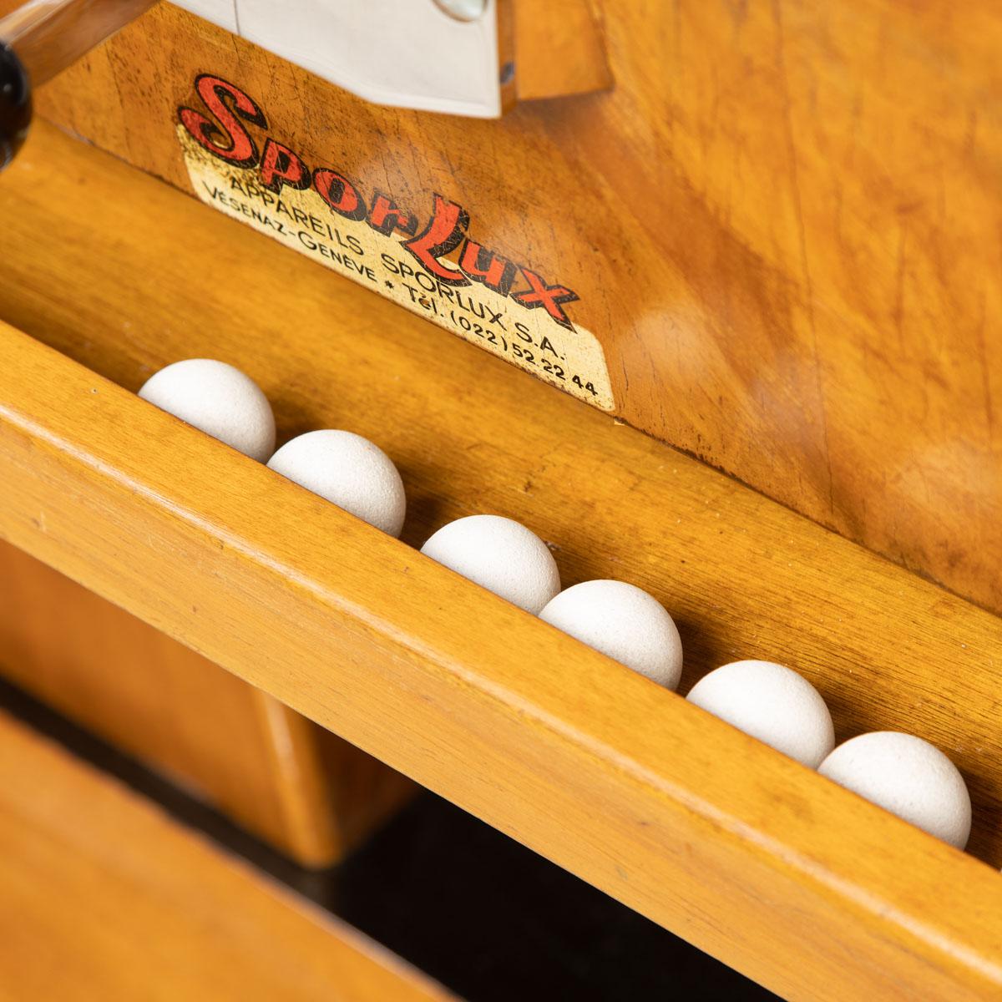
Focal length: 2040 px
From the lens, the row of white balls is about 49 centimetres away.
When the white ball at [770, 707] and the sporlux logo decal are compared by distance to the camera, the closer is the white ball.
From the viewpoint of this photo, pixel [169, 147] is 59 centimetres away.
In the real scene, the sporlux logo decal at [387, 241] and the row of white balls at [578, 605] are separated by 12 centimetres, point to point.
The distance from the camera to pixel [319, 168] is 54 centimetres.
